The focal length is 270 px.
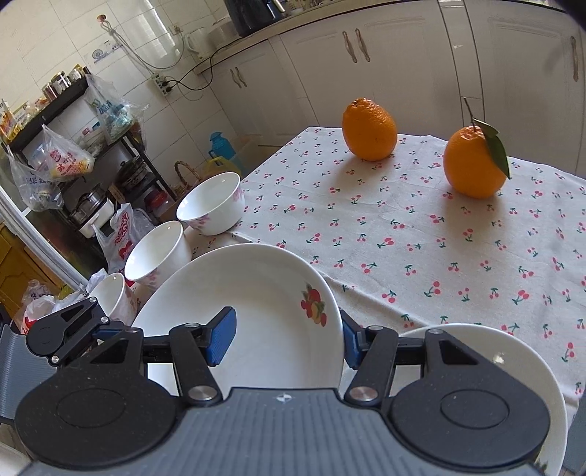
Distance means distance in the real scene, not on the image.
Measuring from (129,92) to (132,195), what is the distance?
0.689m

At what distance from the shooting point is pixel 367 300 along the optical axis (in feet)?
0.766

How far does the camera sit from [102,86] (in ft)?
3.018

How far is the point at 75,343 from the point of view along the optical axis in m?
0.168

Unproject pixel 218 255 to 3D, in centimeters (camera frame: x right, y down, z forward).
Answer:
(-4.5, 0.3, 18.7)

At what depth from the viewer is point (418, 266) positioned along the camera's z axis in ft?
0.772

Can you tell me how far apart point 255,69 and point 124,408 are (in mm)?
1555

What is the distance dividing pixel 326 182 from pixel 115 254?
121.8 cm

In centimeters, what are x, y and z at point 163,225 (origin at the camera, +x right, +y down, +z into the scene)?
(-18.4, -3.9, 39.0)

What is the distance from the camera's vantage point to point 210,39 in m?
1.313

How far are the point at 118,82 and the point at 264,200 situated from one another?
63.30 inches

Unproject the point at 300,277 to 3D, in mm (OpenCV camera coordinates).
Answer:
(9, 15, 151)

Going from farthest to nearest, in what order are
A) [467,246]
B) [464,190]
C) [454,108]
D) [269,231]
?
[454,108] > [269,231] > [464,190] > [467,246]

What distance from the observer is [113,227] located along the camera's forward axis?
1.111 metres

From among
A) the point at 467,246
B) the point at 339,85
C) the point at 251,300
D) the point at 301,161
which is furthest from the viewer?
the point at 339,85

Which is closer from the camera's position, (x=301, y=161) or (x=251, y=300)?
(x=251, y=300)

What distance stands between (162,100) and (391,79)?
54.90 inches

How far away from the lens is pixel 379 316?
22.0cm

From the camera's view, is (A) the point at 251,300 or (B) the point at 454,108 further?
(B) the point at 454,108

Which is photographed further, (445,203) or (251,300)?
(445,203)

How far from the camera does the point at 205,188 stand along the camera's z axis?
0.425 meters

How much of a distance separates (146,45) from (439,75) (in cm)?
168.8

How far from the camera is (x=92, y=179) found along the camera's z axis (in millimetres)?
1356
